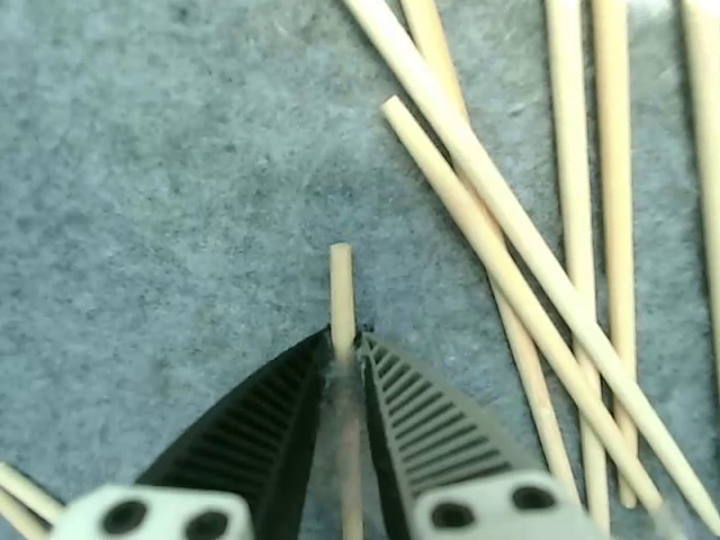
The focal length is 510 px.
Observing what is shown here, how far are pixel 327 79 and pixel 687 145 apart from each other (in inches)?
3.05

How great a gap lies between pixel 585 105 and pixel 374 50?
0.045 m

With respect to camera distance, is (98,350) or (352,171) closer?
(352,171)

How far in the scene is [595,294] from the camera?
0.408 ft

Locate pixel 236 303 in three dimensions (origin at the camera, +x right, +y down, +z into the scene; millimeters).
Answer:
(-31, 8, 128)

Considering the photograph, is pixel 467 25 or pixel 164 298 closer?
pixel 467 25

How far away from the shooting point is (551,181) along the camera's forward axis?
0.370 feet

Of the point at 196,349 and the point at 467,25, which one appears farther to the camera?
the point at 196,349

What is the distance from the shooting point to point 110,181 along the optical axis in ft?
0.378

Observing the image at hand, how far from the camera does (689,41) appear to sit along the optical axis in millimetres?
99

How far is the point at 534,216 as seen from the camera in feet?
0.381

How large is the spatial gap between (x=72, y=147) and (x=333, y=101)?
0.058 meters

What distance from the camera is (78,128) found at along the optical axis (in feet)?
0.361

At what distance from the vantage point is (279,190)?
4.54 inches

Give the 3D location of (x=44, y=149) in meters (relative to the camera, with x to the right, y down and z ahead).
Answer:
(-0.069, -0.027, 0.112)

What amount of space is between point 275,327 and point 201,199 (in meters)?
0.037

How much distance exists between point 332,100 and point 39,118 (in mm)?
63

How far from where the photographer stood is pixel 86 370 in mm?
138

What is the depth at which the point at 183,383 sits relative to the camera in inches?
5.49

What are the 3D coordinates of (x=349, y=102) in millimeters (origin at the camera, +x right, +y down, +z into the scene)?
(-2, -36, 107)

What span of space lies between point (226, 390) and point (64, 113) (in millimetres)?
78
